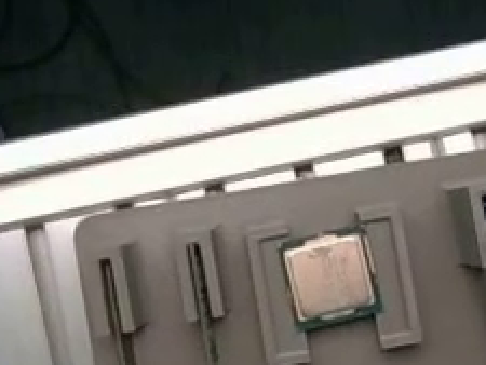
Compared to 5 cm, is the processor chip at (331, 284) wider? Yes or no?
no
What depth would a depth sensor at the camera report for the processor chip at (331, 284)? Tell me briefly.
35.3 cm.
